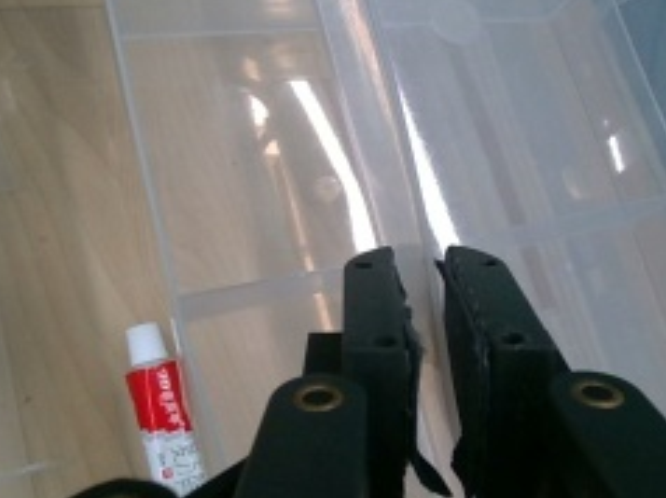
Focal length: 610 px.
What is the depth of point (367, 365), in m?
0.078
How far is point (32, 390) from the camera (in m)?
0.247
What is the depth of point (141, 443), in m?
0.255
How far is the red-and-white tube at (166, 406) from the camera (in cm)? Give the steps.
True size ≈ 2.0 cm
Endpoints: (134, 415), (186, 402)
Apparent size = √((186 − 134)² + (415 − 402)²) = 54 px
Distance = focal length × true size / apparent size = 610 × 2.0 / 54 = 22.6 cm
